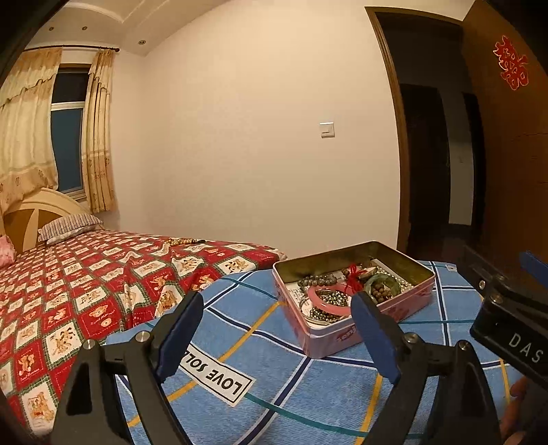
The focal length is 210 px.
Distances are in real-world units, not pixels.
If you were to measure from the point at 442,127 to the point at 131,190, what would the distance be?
153.32 inches

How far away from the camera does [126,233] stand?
37.32 inches

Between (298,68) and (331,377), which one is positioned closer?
(331,377)

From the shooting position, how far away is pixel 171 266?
15.95 inches

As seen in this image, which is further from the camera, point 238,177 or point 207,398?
point 238,177

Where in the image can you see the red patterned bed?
(69,291)

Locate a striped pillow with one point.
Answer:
(69, 228)

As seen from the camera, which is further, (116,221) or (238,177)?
(116,221)

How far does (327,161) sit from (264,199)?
50.3cm

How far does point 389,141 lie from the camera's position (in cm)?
103.1

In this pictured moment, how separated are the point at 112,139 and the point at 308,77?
1.947 m

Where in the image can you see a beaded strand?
(183,242)

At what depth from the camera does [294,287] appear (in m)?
0.322

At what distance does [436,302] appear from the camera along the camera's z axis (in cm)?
22.9

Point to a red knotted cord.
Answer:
(353, 279)

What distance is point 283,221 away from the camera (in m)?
1.458

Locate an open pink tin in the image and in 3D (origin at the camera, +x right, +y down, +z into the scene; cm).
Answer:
[346,334], at (7.2, 10.0, 19.0)

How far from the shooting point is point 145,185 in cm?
192.9

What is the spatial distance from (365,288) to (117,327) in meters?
0.363

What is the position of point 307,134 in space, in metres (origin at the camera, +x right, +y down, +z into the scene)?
(0.197, -0.646, 1.214)

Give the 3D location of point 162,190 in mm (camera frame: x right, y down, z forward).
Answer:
(-1118, -453, 1831)

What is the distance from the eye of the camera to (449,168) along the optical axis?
201.2 cm

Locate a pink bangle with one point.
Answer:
[325, 300]
